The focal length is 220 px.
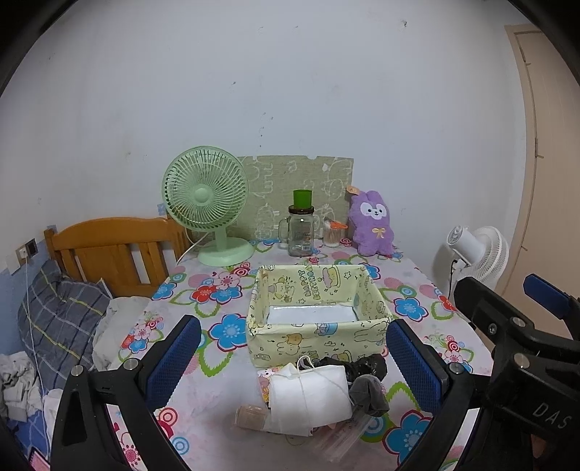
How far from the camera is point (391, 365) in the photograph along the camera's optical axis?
0.30 metres

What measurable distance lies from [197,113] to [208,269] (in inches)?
19.76

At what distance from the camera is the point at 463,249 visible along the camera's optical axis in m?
0.66

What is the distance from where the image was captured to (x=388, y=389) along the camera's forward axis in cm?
26.3

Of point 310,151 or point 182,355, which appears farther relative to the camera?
point 310,151

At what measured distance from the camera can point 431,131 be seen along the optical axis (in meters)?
0.63

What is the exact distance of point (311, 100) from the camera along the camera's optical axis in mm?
584

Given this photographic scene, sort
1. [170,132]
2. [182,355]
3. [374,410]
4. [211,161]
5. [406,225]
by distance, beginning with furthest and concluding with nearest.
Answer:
[406,225]
[170,132]
[211,161]
[374,410]
[182,355]

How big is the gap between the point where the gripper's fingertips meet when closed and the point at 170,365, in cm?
7.6

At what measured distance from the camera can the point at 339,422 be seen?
20.8 centimetres

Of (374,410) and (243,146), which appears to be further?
(243,146)

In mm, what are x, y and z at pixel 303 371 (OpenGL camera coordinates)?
(12, -133, -226)

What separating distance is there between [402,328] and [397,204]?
765 millimetres

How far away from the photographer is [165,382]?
0.223 ft

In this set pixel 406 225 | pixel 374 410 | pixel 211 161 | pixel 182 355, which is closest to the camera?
pixel 182 355

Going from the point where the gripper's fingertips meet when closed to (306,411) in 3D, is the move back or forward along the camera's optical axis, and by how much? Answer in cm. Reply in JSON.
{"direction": "forward", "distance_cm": 6.6}

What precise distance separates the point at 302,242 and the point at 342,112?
447 millimetres

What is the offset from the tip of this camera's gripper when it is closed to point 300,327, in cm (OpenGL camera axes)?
(1.0, -5.6, -13.3)

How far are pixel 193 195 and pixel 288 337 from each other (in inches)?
14.95

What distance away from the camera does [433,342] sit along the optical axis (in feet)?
1.09

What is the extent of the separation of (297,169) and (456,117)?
0.72 meters

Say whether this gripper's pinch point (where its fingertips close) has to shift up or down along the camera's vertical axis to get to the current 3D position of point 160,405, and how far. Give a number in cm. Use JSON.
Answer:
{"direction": "down", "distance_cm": 2.4}

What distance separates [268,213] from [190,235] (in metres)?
0.29

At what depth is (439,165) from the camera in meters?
0.69

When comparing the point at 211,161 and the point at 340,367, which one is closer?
the point at 340,367

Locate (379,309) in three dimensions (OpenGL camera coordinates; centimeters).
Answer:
(12.9, -8.4, -30.7)

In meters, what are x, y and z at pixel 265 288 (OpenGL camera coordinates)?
(-0.049, -0.064, -0.397)
